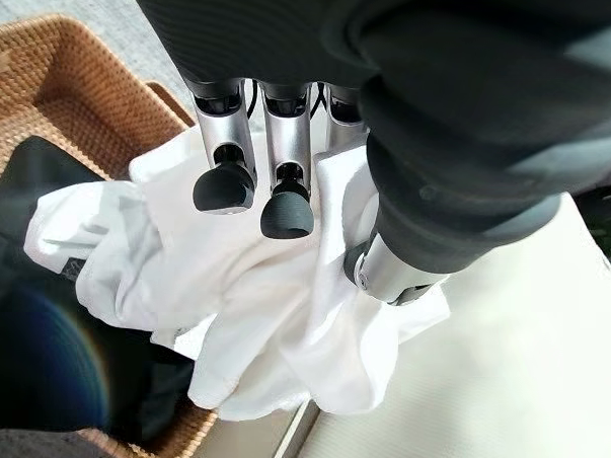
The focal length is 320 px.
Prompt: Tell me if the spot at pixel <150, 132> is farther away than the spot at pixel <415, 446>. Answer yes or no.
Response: yes

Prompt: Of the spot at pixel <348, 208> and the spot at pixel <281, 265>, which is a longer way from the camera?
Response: the spot at pixel <281, 265>

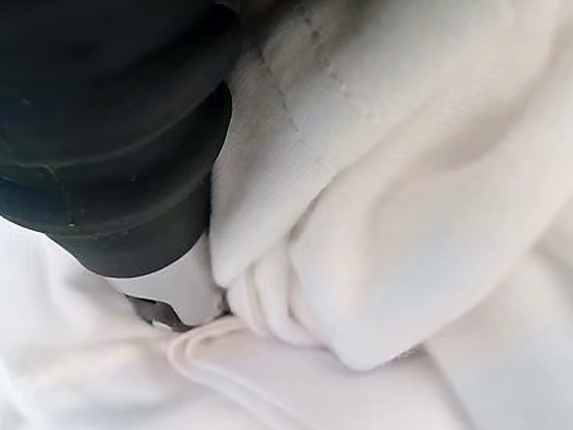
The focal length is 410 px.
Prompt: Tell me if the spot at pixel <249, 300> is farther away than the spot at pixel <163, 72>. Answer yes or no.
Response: yes

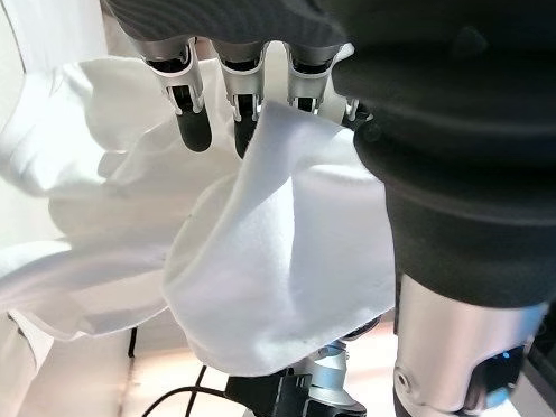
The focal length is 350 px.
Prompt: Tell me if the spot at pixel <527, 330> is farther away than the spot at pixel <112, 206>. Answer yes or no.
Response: no

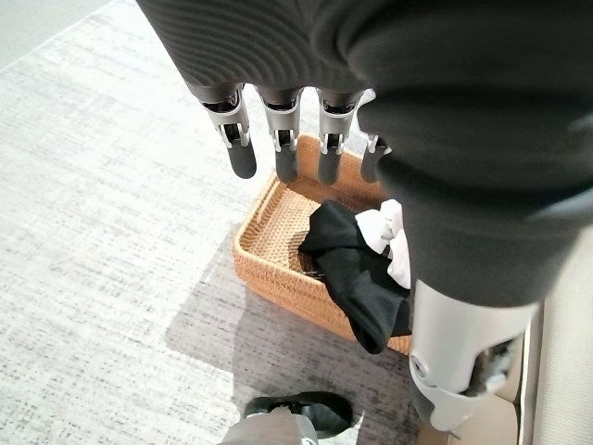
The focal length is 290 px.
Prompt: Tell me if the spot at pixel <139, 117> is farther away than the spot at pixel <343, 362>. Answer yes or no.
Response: yes

